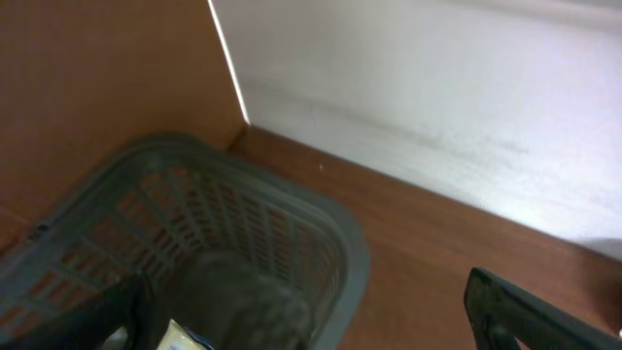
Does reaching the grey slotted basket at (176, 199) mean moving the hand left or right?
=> Left, no doubt.
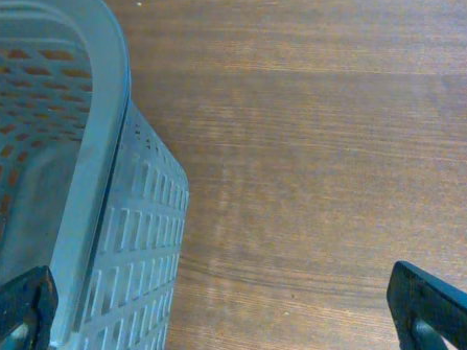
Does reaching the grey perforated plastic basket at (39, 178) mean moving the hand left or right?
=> Left, no doubt.
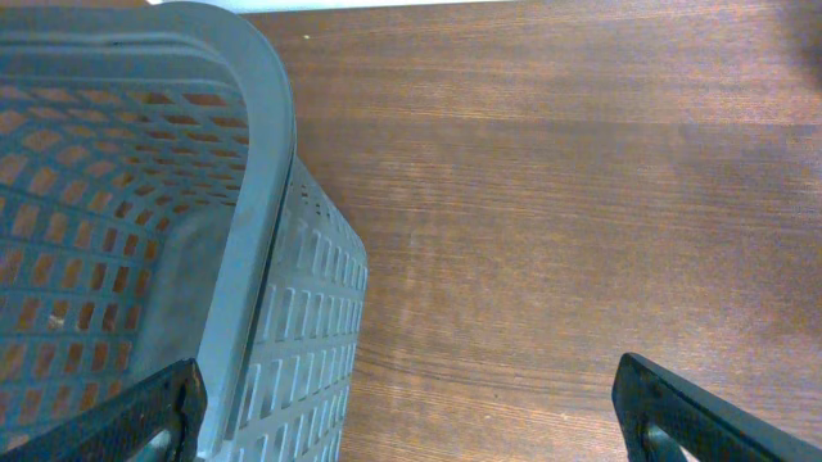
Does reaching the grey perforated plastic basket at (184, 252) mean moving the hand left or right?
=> Left, no doubt.
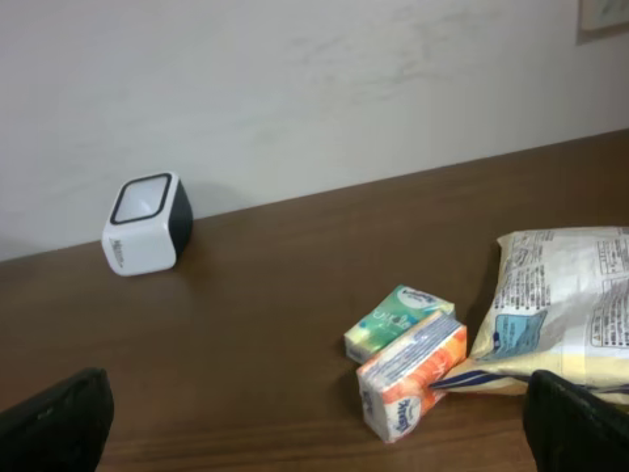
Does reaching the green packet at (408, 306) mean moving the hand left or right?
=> Right, no doubt.
